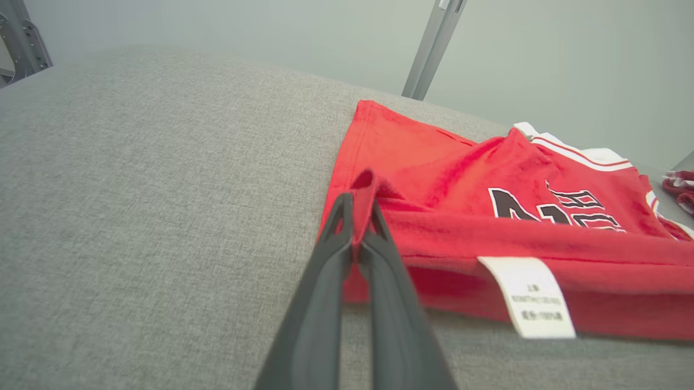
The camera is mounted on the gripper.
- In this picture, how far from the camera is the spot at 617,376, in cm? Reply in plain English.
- The spot at 617,376 sits 15.4 centimeters from the camera.
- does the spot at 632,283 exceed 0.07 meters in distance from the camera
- yes
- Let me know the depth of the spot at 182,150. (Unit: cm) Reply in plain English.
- The distance between the lens and the spot at 182,150 is 20.5 centimeters.
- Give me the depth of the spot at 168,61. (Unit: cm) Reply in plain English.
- From the lens, the spot at 168,61 is about 32.0 centimeters away.
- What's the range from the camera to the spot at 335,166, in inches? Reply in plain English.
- Relative to the camera, the spot at 335,166 sits at a depth of 8.8 inches.
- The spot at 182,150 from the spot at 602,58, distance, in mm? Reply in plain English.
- The actual distance between the spot at 182,150 and the spot at 602,58 is close to 955 millimeters.
